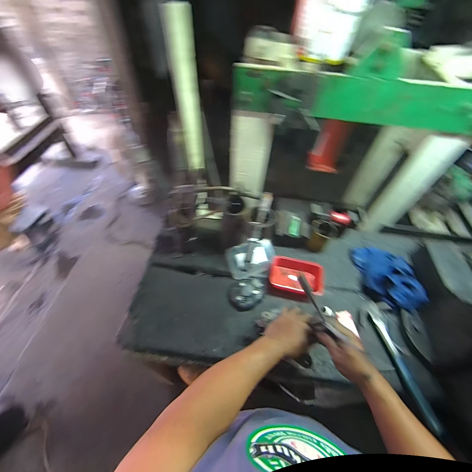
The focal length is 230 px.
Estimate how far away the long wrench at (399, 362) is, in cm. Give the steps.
Opposite edges: (367, 303), (440, 438)
Actual size across the line of sight ~ 45.5 cm
Size in pixels = sqrt((440 - 367)**2 + (438 - 303)**2) = 153 px
Depth = focal length * actual size / size in pixels = 230 * 45.5 / 153 = 68.4 cm
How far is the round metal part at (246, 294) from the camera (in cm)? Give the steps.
Opposite edges: (227, 294), (265, 294)
Actual size across the line of sight ~ 13.2 cm
Size in pixels = 265 - 227 = 38 px
Depth = focal length * actual size / size in pixels = 230 * 13.2 / 38 = 79.9 cm
